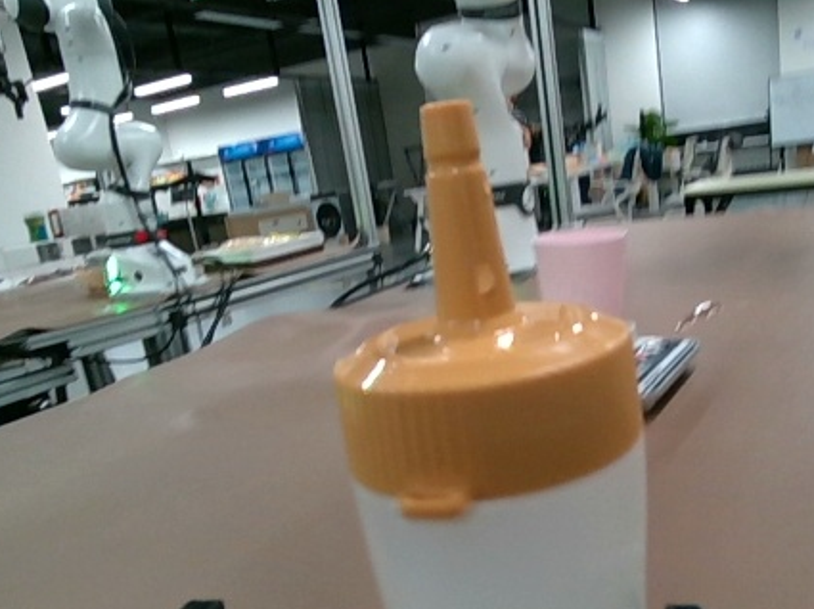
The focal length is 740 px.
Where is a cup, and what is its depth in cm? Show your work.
Position in the image: (581, 261)
Endpoints: (537, 271), (625, 271)
Apparent size = 625 - 537 = 88 px
Physical size ≈ 6.9 cm
Distance = focal length * physical size / apparent size = 740 * 6.9 / 88 = 58.0 cm
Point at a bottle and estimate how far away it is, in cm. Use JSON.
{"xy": [491, 418], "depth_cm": 11.2}
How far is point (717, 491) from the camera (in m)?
0.402
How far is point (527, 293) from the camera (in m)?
1.049
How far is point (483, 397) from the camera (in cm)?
11.2
